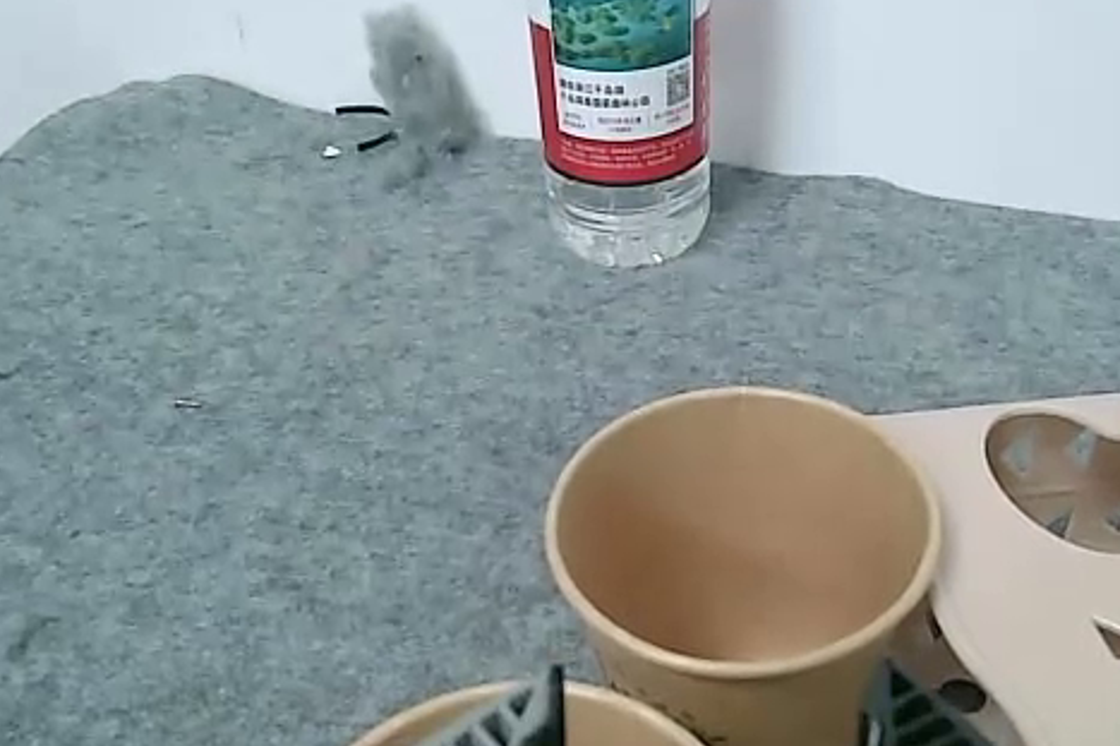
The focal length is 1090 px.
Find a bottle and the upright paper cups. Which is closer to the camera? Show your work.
Bottle: pixel (624, 80), depth ≈ 34.0 cm
Upright paper cups: pixel (747, 586), depth ≈ 23.5 cm
Comparison: 23.5 < 34.0
Answer: upright paper cups
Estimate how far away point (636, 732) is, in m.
0.160
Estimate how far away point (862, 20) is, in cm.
38.3
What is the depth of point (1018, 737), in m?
0.163
